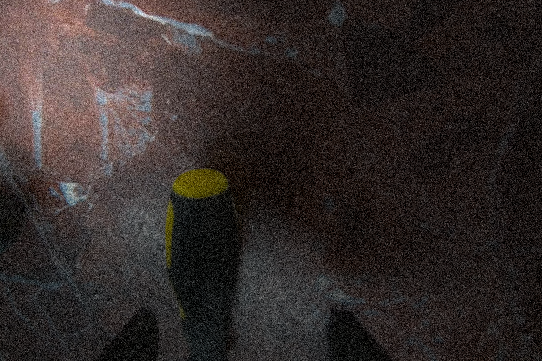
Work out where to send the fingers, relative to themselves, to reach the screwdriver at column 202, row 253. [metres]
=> 0.013 m left; 0.023 m up; 0.004 m forward
